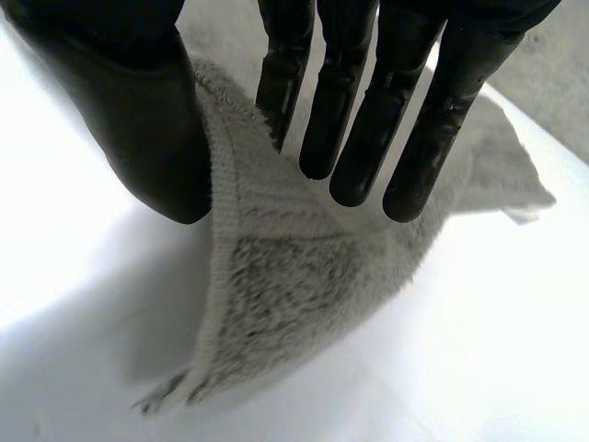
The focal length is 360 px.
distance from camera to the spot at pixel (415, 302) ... 19 cm
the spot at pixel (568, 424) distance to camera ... 19 cm
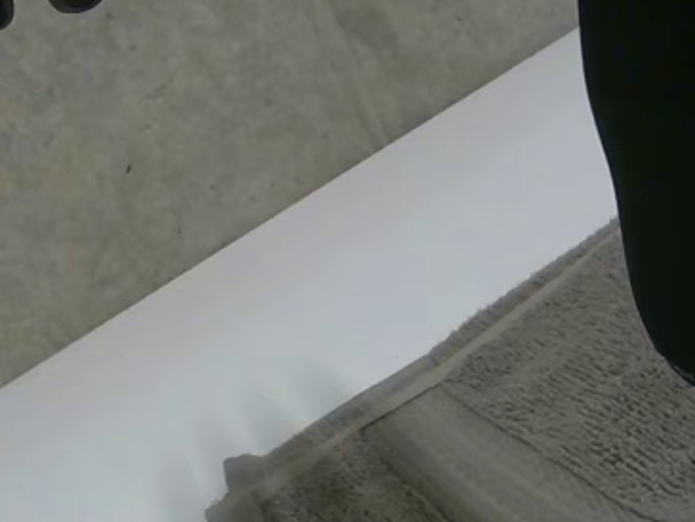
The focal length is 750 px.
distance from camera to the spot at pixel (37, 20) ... 55 cm
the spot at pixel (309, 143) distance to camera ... 65 cm
